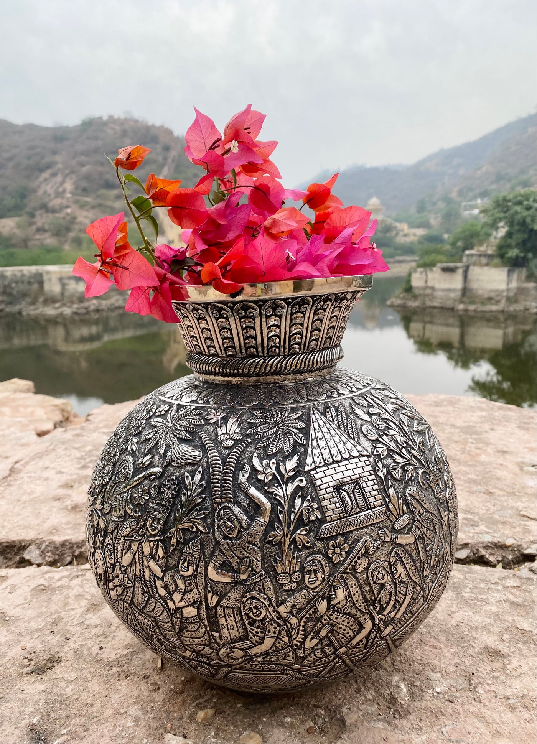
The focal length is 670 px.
distance from the spot at pixel (211,252) to the silver vase @ (271,500) is roughly 0.16 m
From the viewpoint of this photo, the vase polished rim is 0.42 m away.
The camera sees the silver vase @ (271,500) at a depth of 0.42 m.
distance from the vase polished rim @ (279,288) to the spot at pixel (239,471) is roughly 0.12 m
